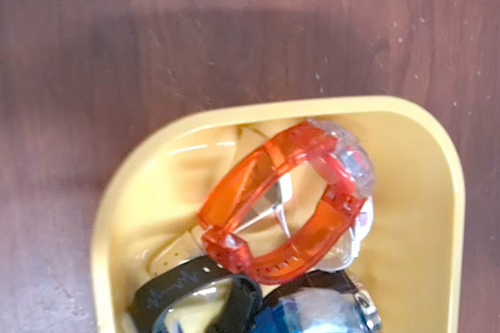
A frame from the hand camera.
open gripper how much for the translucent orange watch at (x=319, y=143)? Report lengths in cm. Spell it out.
Eight centimetres

